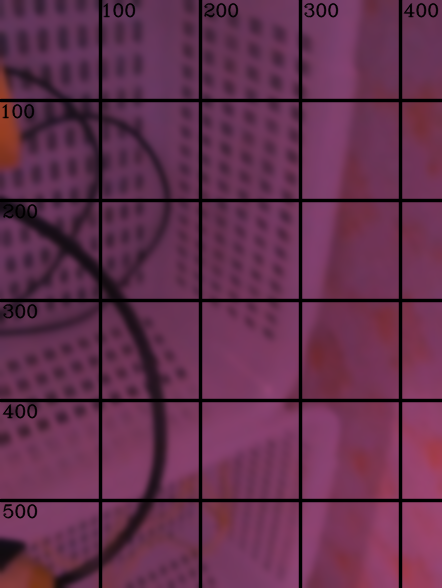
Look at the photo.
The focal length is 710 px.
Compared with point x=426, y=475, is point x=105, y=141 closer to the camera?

Yes.

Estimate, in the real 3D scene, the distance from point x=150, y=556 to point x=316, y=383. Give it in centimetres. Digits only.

20.5

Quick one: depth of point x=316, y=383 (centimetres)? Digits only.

56.8

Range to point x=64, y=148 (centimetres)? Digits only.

36.3

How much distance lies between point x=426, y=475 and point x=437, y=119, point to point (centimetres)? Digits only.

24.6

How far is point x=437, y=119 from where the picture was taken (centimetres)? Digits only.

37.3

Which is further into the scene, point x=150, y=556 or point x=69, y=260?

point x=150, y=556

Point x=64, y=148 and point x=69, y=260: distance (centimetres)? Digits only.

6.5

